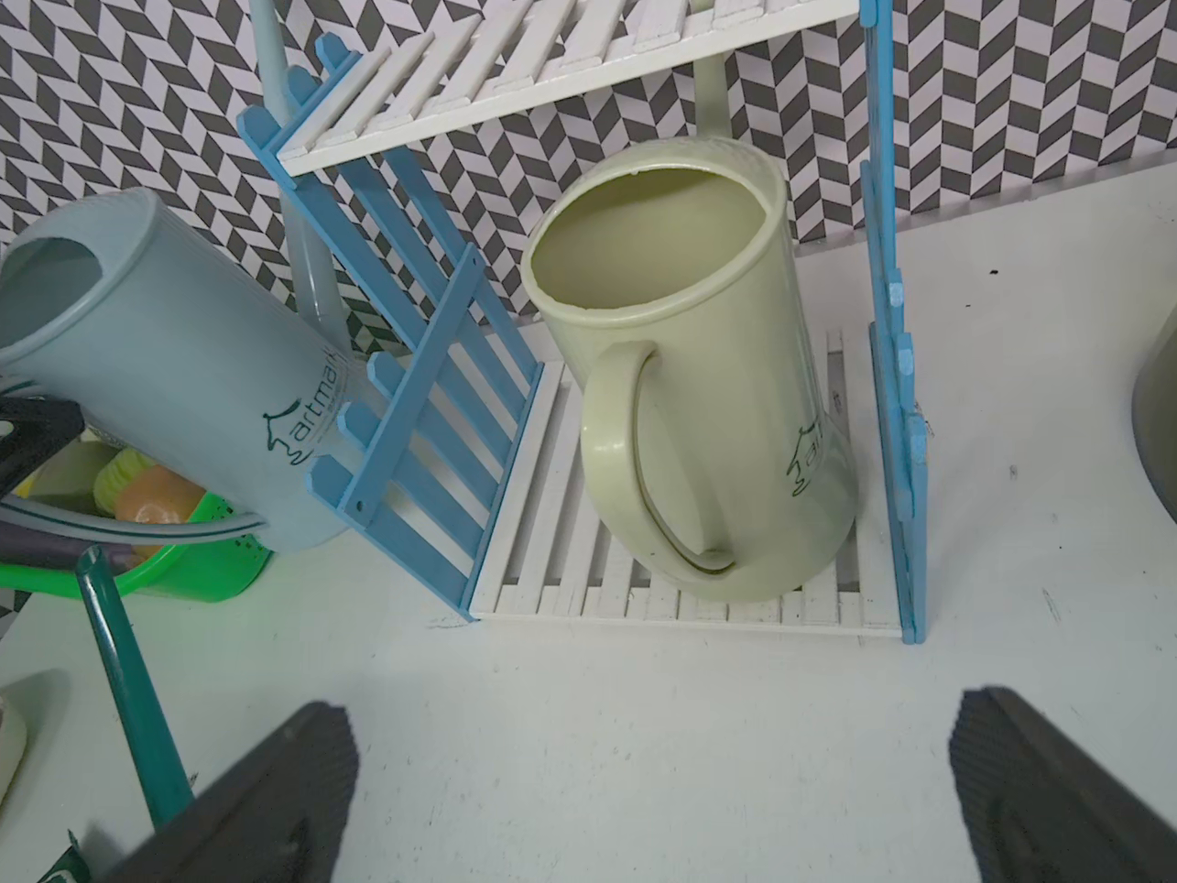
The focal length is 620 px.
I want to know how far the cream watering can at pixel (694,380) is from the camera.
~236 millimetres
